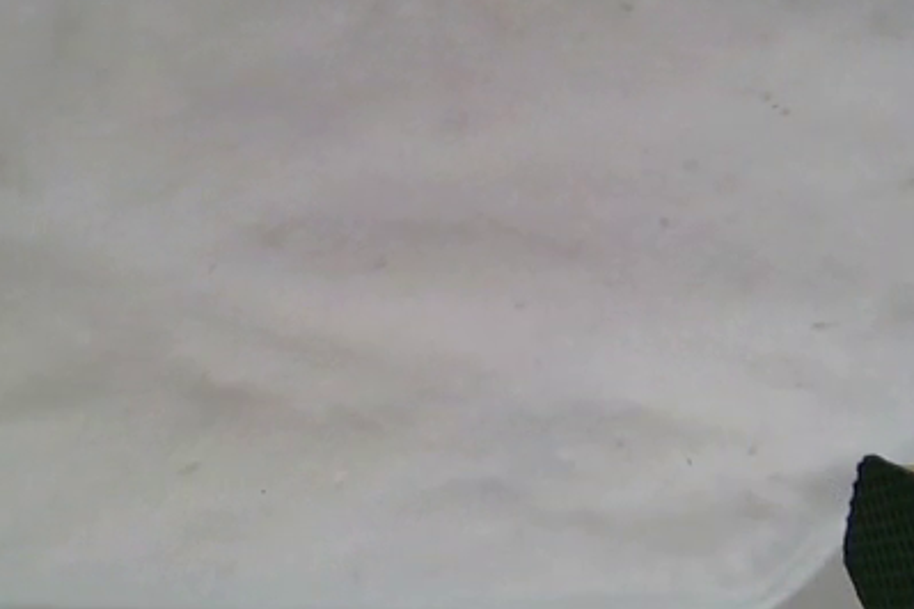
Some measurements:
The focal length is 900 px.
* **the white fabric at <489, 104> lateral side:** Right
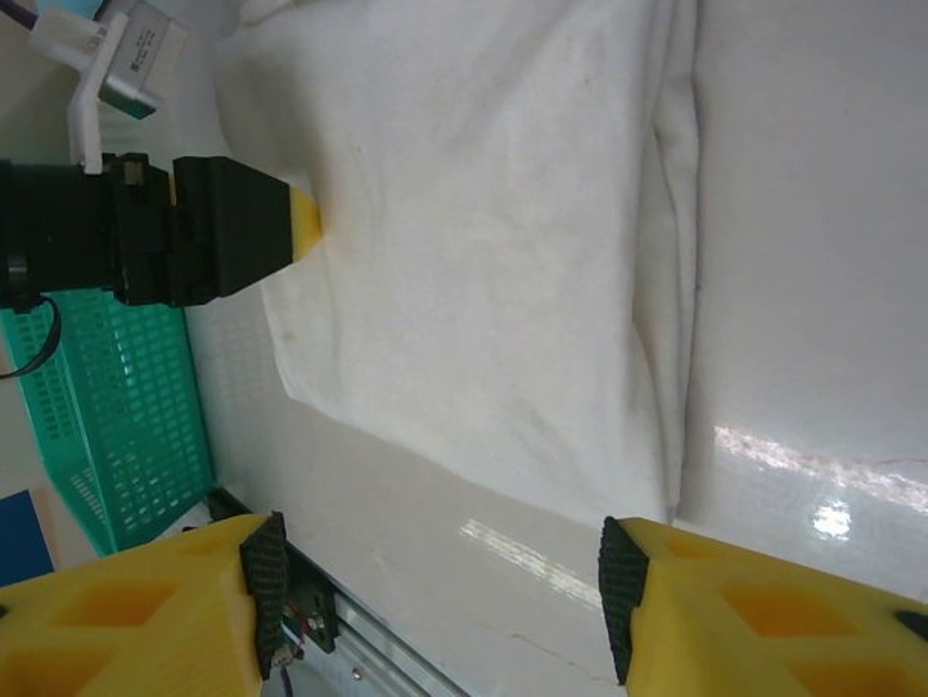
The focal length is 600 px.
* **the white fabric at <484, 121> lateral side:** Right
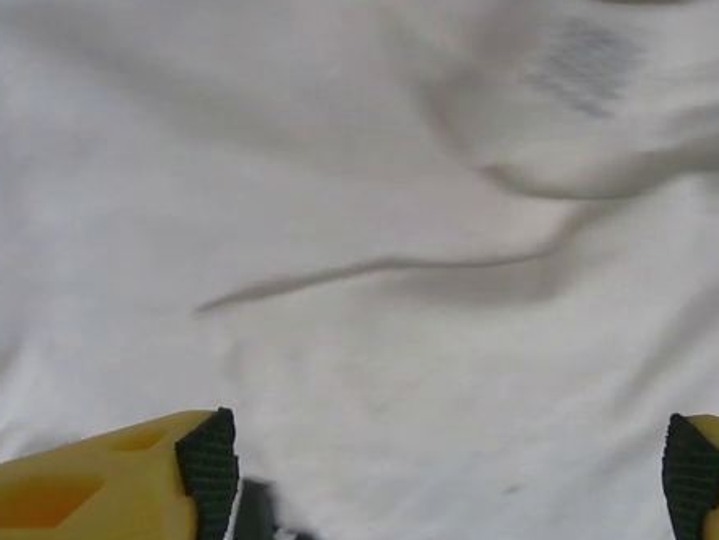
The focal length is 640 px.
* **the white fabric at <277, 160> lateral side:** Left
